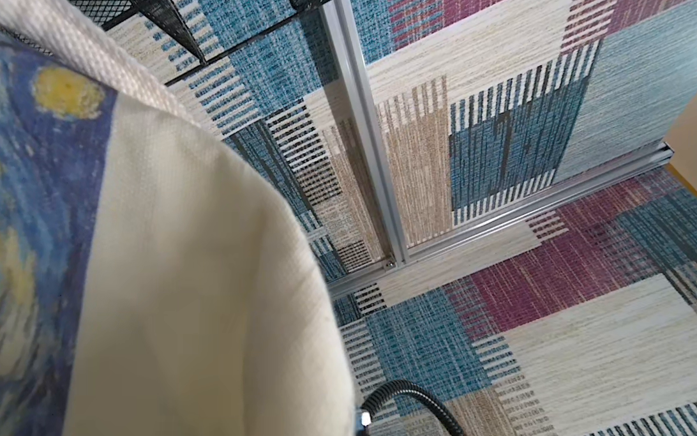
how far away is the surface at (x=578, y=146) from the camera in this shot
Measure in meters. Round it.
0.93 meters
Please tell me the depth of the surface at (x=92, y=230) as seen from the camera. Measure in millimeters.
95 millimeters
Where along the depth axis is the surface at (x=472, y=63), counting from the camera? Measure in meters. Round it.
0.65 meters
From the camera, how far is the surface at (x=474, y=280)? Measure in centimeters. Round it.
103 centimeters
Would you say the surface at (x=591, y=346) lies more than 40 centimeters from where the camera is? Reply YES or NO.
YES
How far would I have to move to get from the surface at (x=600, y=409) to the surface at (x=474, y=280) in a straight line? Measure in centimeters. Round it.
31 centimeters
